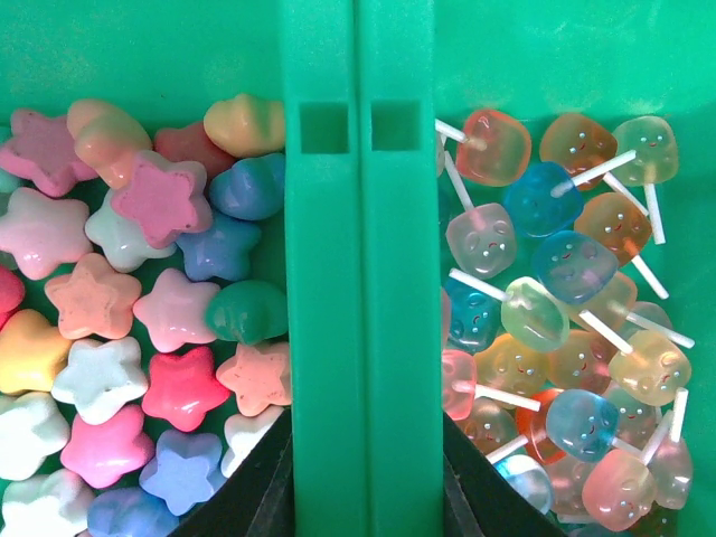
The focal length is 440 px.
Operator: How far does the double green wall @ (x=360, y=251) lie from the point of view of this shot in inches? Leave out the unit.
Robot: 2.8
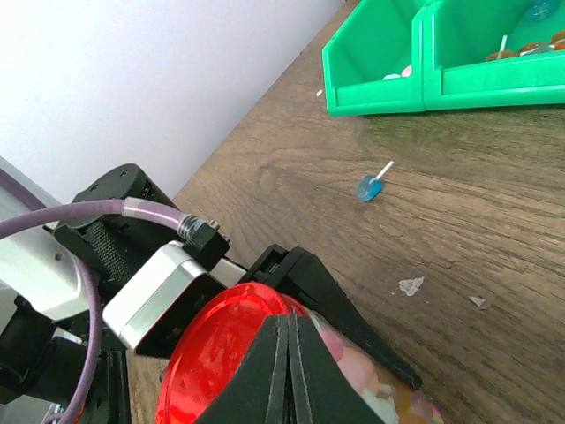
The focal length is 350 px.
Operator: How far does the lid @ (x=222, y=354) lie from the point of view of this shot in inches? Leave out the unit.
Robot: 4.9
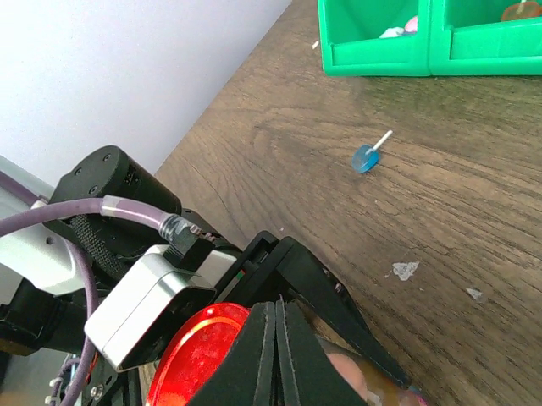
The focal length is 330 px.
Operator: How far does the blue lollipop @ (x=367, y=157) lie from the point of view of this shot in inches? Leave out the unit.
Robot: 10.4
